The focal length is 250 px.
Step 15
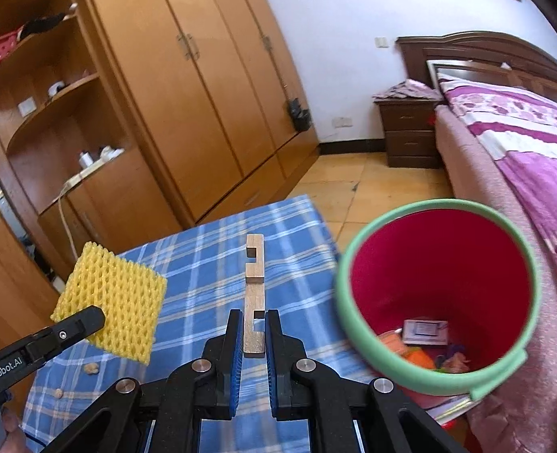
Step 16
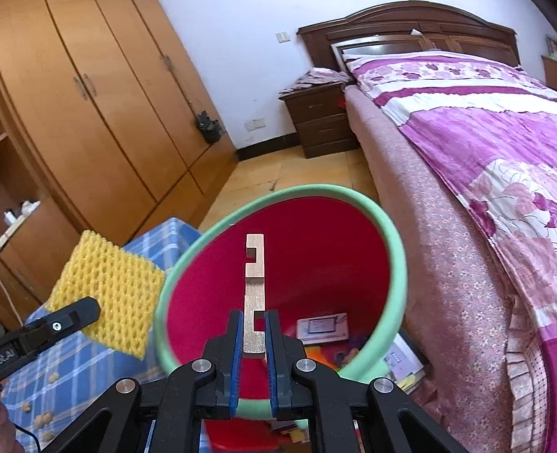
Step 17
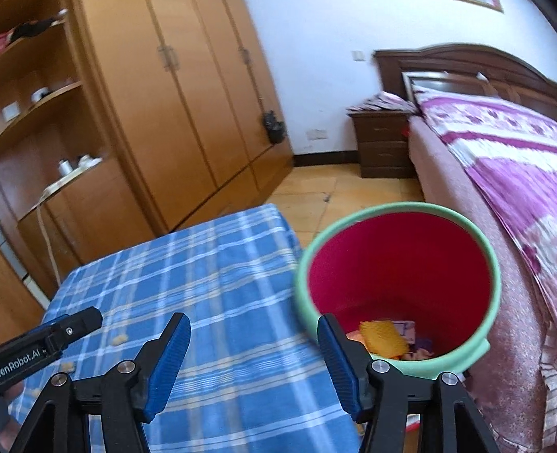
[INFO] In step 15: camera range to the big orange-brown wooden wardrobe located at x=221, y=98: 44.3 in
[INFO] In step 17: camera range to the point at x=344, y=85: 70.4 in
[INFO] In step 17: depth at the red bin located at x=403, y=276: 14.9 in
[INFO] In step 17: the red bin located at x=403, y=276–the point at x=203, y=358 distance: 13.1 in
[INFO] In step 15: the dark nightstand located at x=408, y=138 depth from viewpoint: 60.2 in
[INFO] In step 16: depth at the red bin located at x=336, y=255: 12.5 in
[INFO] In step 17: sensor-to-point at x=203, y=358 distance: 9.1 in
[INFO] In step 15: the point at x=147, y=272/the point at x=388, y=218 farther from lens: The point at x=388, y=218
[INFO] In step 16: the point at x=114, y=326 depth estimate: 5.4 in
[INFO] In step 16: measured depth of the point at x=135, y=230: 41.1 in
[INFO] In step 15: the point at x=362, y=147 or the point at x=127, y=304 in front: The point at x=127, y=304
